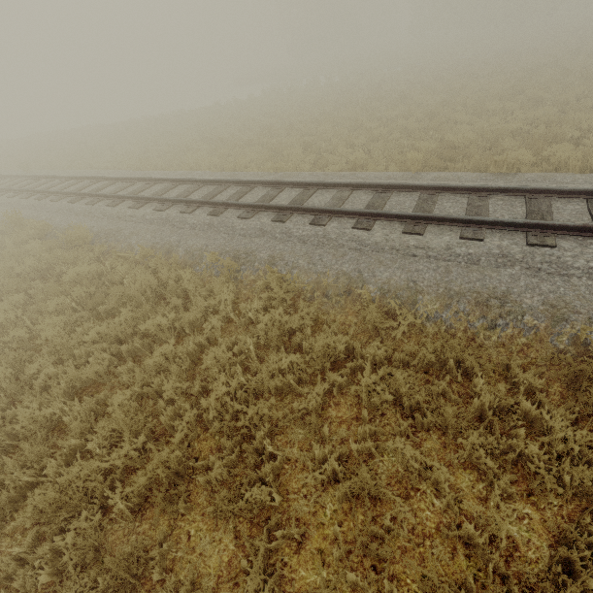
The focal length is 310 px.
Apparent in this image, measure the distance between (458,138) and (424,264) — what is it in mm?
7745

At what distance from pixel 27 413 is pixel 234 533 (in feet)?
12.0

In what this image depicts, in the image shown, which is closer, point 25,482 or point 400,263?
point 25,482

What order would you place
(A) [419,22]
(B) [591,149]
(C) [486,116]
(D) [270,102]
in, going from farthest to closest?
1. (A) [419,22]
2. (D) [270,102]
3. (C) [486,116]
4. (B) [591,149]

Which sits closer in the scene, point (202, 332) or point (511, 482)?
point (511, 482)

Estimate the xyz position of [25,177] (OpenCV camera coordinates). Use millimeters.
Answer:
(-14129, -6243, 16232)

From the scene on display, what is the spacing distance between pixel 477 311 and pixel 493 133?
9.79 meters

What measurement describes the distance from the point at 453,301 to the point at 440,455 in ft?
7.87

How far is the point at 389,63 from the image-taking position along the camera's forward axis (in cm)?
3264

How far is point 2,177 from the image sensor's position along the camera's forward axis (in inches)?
685

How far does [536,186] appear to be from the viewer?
6.52 meters

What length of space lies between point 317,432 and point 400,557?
1.45m

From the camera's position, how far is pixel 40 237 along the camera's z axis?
10.7 meters

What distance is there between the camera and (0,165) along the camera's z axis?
2282 centimetres

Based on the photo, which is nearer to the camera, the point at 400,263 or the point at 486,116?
the point at 400,263

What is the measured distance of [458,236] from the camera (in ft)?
19.8

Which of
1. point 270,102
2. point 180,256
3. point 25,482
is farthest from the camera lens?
point 270,102

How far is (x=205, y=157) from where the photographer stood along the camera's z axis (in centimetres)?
1479

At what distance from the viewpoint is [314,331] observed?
5.73 metres

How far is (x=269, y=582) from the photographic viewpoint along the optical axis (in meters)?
2.95

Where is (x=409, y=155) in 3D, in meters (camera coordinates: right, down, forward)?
(3.30, -4.12, 8.98)

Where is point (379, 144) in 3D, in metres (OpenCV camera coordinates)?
(3.38, -6.17, 12.42)
